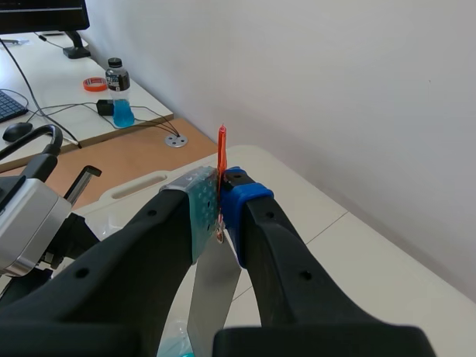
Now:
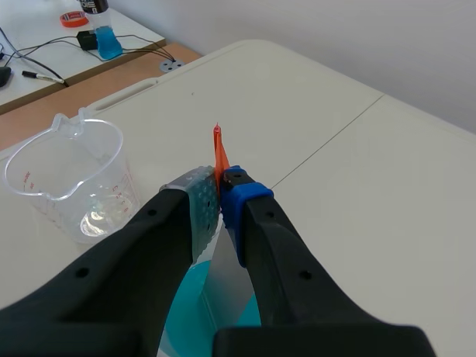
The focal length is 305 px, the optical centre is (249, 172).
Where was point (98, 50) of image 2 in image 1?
[112, 118]
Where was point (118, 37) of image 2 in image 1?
[132, 108]
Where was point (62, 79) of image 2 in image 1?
[77, 141]
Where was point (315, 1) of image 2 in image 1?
[302, 118]
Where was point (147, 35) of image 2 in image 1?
[158, 108]
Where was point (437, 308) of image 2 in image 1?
out of view
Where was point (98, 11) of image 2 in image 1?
[121, 89]
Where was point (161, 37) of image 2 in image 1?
[170, 112]
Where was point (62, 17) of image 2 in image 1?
[85, 81]
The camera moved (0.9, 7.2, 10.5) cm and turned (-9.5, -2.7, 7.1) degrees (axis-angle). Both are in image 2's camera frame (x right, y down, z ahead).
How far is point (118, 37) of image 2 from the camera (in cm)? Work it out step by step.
Same point in image 1: (132, 108)
Lens distortion: small
With the camera's turn undone = (132, 108) rotated by (9.5, 2.7, -7.1) degrees = (133, 69)
Parallax in y = 69 - 37 = 32 px
Pixels from centre = 69 - 172 = -103 px
Depth = (focal length * move down - pixels from centre * move ahead) / parallax = (305 * 7.2 - (-103) * 10.5) / 32 = (2196 - (-1081.5)) / 32 = 3277.5 / 32 = 102.4 cm
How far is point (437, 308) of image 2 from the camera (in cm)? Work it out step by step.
Same point in image 1: out of view, so can't triangulate
Depth by eye ~ 25.6 cm
